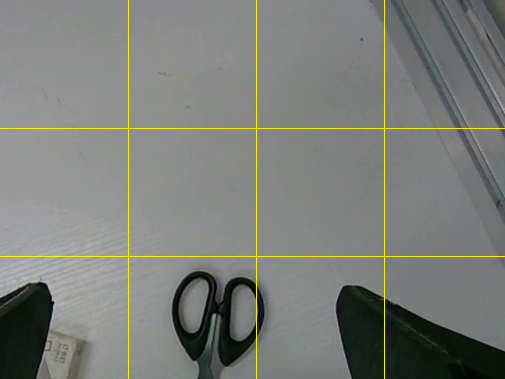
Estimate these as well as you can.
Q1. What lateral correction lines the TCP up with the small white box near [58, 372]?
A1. 9.2 cm to the left

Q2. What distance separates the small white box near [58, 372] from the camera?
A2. 33.7 cm

